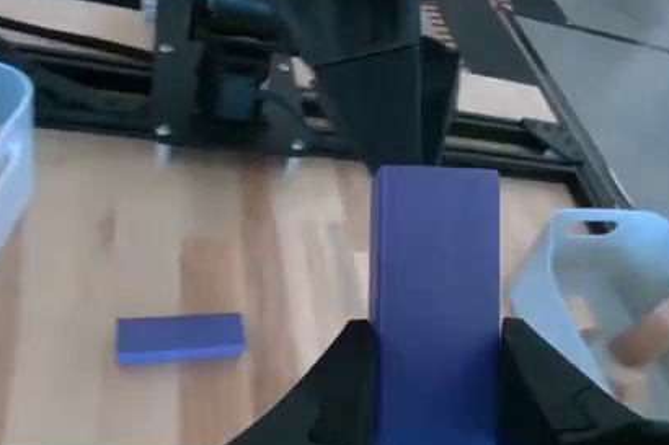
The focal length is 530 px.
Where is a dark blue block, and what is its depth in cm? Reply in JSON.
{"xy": [163, 339], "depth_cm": 32.0}
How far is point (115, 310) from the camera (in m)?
0.334
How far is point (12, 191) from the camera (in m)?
0.323
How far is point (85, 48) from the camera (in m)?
0.448
